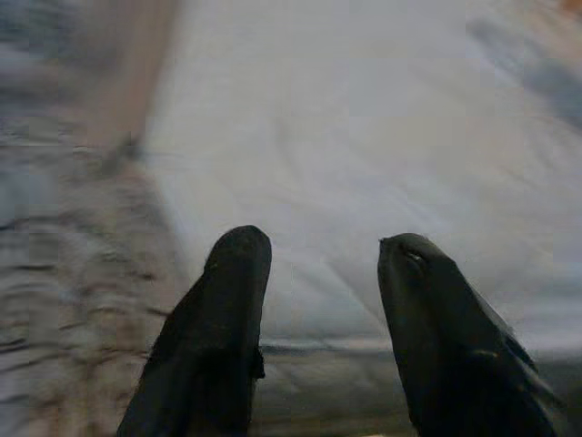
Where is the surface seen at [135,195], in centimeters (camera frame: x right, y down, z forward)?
(-12.3, -1.7, 28.8)

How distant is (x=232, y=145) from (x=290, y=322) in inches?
6.16

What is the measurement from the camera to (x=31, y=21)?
29.8cm

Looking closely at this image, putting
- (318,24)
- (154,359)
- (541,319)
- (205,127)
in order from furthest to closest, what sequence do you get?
(318,24), (205,127), (541,319), (154,359)

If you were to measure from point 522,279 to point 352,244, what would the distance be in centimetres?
12.2

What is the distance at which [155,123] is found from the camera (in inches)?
13.59

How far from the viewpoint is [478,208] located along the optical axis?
27.1cm

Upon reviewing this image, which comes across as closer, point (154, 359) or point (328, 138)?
point (154, 359)

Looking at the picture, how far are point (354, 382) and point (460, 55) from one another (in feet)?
1.041

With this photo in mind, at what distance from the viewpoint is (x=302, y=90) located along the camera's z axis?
347mm

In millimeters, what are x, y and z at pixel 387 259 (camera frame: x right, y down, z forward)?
(24, 11, 95)

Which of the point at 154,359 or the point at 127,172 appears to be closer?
the point at 154,359

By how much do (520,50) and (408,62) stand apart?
9.9 cm

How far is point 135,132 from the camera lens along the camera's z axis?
1.108 feet

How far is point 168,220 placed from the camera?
286 mm

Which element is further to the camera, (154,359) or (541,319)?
(541,319)

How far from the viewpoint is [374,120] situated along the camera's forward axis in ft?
1.040

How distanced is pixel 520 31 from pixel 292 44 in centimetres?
22.0

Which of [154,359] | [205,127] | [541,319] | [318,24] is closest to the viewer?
[154,359]

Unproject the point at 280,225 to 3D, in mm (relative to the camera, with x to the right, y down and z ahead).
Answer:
(-10, 6, 278)

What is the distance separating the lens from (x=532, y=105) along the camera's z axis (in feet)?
0.996

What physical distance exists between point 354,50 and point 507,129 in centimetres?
16.5

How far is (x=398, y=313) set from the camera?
84mm
